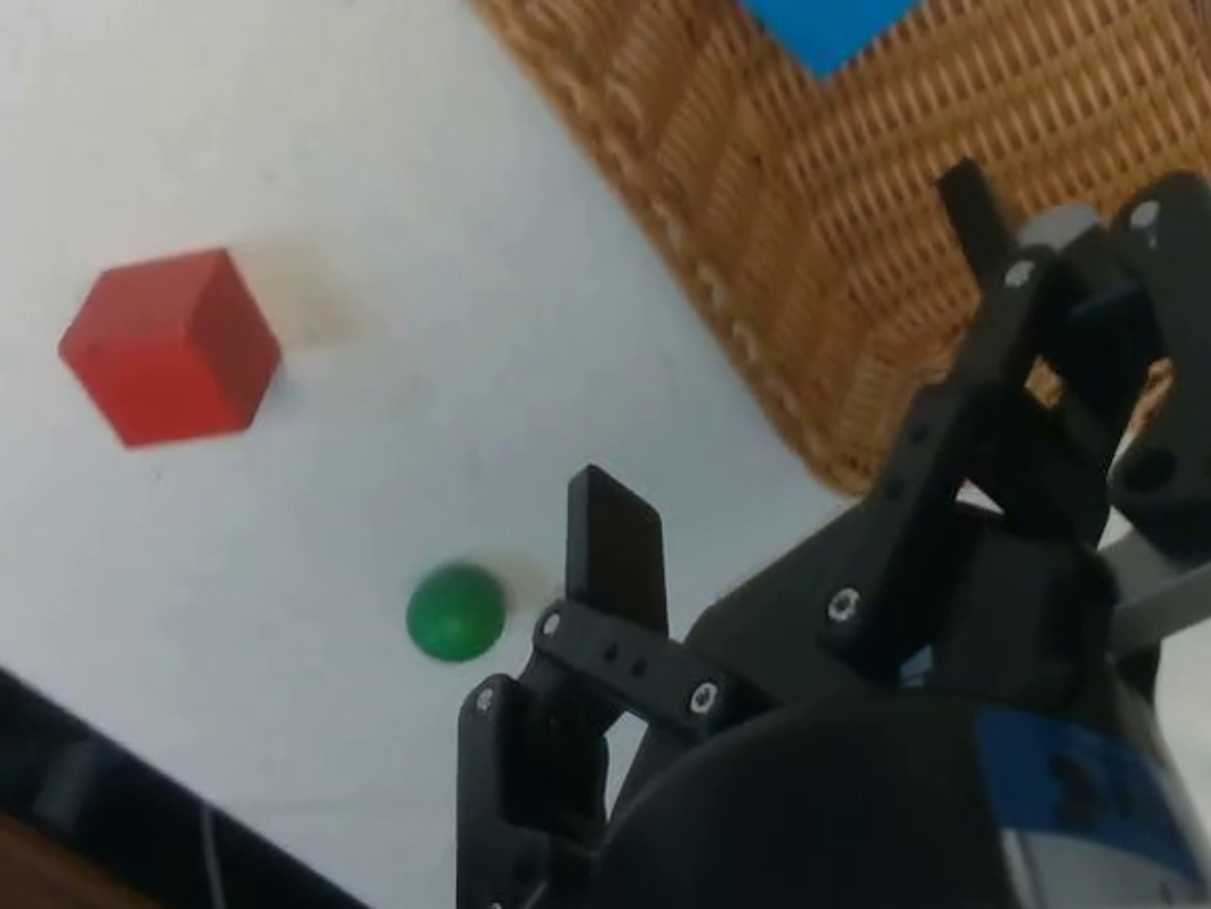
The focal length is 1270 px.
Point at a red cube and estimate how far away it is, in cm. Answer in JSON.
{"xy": [171, 346], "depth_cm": 43.6}
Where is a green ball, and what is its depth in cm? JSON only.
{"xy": [455, 611], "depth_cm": 55.8}
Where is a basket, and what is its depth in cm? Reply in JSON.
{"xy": [783, 184], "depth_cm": 41.5}
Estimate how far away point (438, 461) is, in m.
0.536
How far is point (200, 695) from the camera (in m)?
0.670
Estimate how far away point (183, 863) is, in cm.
87.3
